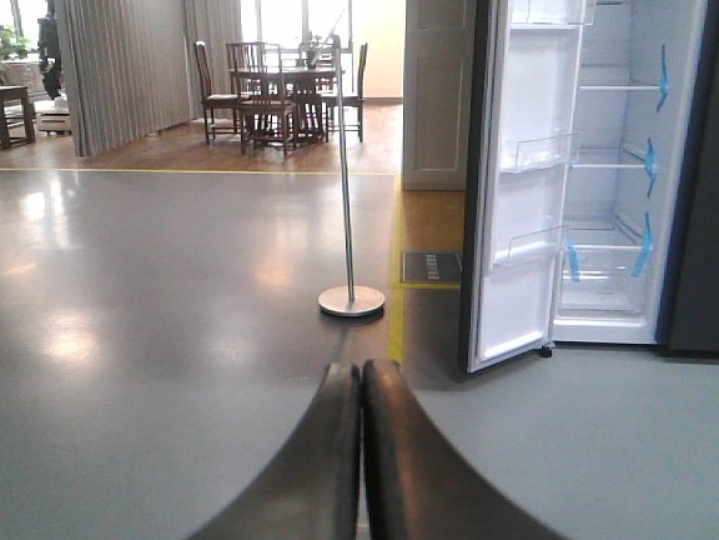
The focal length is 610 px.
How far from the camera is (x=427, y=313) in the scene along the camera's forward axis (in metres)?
2.47

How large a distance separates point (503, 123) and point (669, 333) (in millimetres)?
976

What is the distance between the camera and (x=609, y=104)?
7.636 feet

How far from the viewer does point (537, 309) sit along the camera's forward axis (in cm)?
203.4

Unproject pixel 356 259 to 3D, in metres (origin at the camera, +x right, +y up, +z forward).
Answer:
(-0.016, 0.054, 3.103)

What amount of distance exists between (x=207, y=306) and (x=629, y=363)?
160.9cm

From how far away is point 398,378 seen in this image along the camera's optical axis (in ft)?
0.36

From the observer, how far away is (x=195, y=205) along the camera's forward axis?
4.23 metres

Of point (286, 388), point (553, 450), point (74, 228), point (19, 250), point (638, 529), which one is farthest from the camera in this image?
point (74, 228)

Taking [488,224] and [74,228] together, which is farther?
[74,228]

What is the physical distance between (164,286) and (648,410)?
2.01m

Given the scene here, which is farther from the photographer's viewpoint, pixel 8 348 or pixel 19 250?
pixel 19 250

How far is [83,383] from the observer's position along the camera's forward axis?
201.4 cm

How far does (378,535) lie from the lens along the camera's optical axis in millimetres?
76

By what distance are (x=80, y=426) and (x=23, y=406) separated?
251 millimetres

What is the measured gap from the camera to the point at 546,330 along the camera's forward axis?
2.07 meters

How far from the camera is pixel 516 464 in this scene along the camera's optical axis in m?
1.58

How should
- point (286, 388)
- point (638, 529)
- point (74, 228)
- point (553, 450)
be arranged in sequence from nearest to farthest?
point (638, 529), point (553, 450), point (286, 388), point (74, 228)

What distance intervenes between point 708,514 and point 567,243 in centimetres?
99.3

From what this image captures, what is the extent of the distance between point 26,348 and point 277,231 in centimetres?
159.0

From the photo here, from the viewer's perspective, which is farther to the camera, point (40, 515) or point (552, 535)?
point (40, 515)

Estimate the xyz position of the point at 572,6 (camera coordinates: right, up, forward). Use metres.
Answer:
(0.581, 0.718, 1.674)

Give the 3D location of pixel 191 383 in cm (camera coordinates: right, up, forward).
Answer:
(-53.6, -36.0, 198.9)
